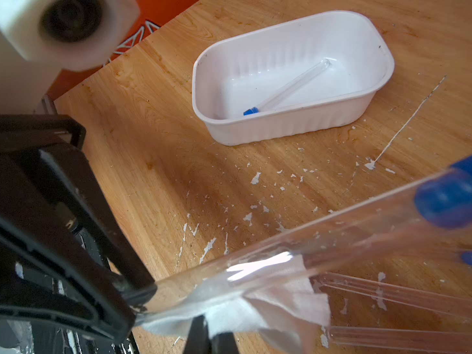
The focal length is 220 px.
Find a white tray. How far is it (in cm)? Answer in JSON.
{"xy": [293, 129], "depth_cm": 29.9}
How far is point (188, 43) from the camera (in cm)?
49.6
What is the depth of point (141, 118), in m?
0.421
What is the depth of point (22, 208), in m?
0.078
